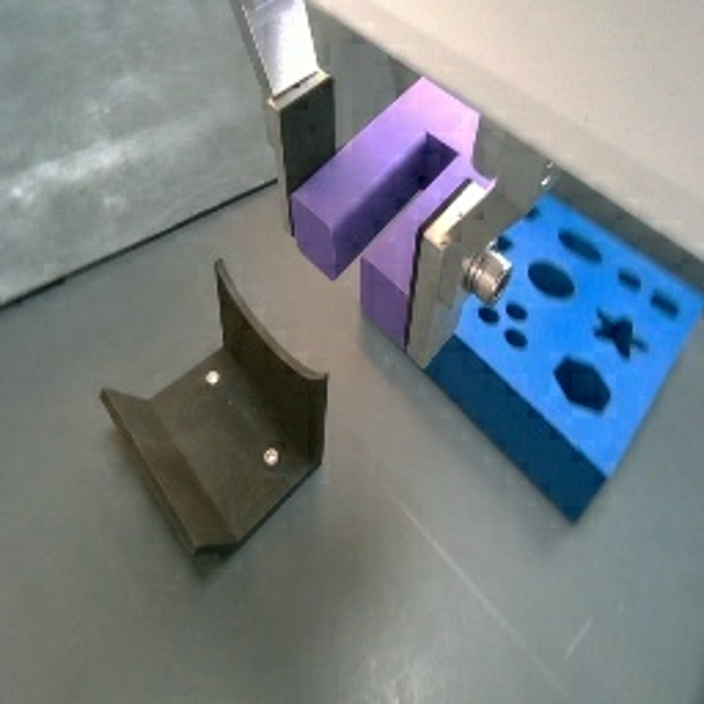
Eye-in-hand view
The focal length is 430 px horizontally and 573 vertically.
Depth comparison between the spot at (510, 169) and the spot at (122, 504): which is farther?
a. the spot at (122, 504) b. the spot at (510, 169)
a
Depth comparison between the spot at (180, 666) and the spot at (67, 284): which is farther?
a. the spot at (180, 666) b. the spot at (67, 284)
b
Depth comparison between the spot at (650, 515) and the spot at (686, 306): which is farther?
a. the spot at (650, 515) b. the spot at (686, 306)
b
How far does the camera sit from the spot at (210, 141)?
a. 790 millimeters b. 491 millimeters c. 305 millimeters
b
